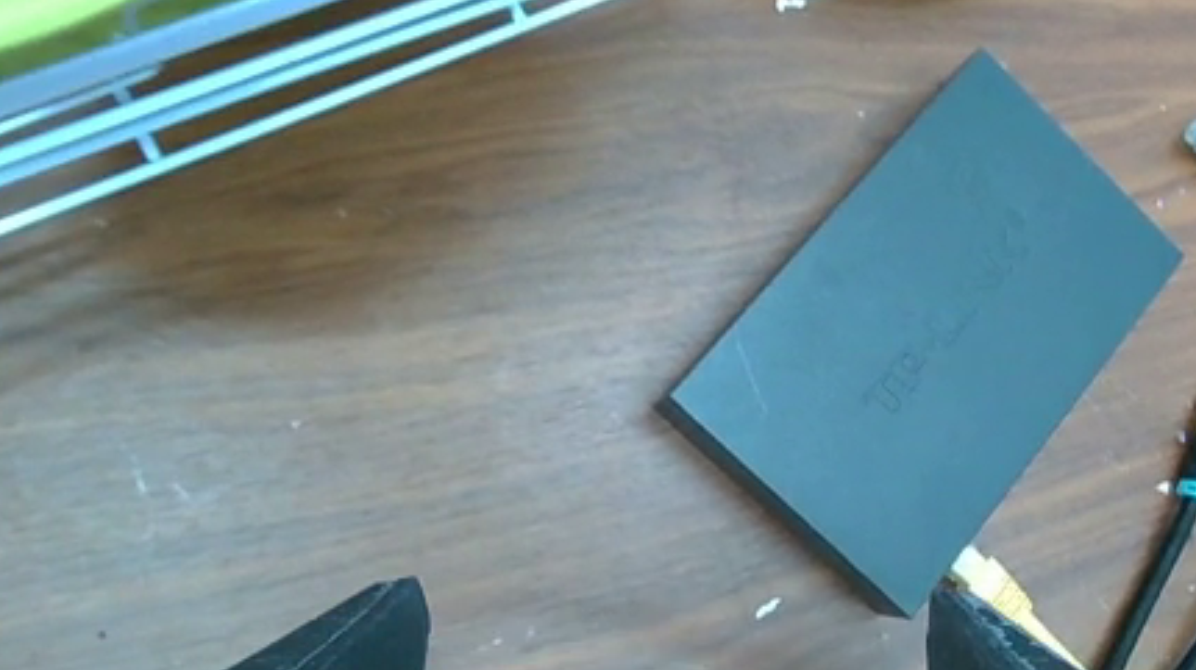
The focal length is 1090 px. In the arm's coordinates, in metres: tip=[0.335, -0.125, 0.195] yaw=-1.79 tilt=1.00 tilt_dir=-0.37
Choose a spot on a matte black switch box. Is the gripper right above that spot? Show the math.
Matte black switch box: at (910, 362)
Where the gripper would land: (551, 595)
Gap right in the image ≈ 0.105 m
Gap up in the image ≈ 0.072 m
Image right, in the arm's axes = (cos(yaw), sin(yaw)) = (cos(-1.79), sin(-1.79)) = (-0.217, -0.976)
Image up, in the arm's axes = (-sin(yaw), cos(yaw)) = (0.976, -0.217)
Move = gap right × image right + gap up × image up = 0.105 × (-0.217, -0.976) + 0.072 × (0.976, -0.217) = (0.047, -0.118) m
Target = tip + move = (0.335, -0.125) + (0.047, -0.118) = (0.382, -0.243) m
Length of the move = √(0.047² + (-0.118)²) = 0.127 m
Lined up (within 0.02 m)? 0.127 ≥ 0.02, so no
